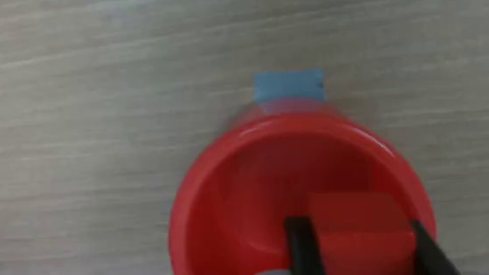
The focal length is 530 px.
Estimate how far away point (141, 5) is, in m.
0.258
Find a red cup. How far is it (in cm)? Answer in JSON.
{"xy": [292, 148], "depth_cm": 25.9}
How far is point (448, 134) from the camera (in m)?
0.260
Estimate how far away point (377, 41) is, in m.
0.255
